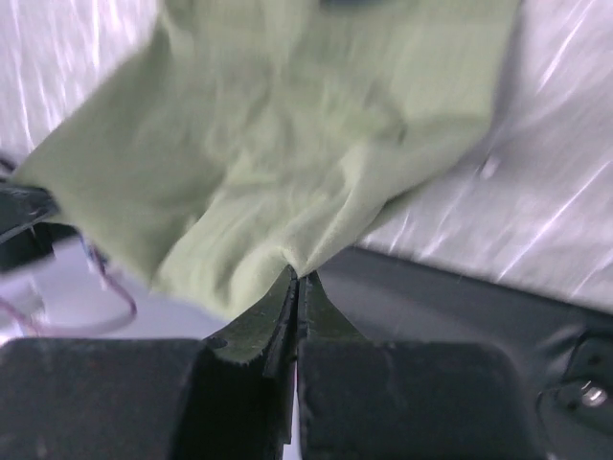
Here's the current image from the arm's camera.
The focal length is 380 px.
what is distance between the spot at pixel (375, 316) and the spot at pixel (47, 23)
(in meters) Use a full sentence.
The spot at pixel (375, 316) and the spot at pixel (47, 23) are 0.436 m apart.
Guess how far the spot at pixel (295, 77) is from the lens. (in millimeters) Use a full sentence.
In this image, the depth of the spot at pixel (295, 77) is roughly 252 mm.
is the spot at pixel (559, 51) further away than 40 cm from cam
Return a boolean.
False
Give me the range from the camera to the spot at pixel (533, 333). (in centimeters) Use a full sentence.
From the viewpoint of this photo, the spot at pixel (533, 333) is 24.7 cm away.
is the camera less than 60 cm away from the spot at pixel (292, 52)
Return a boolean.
True
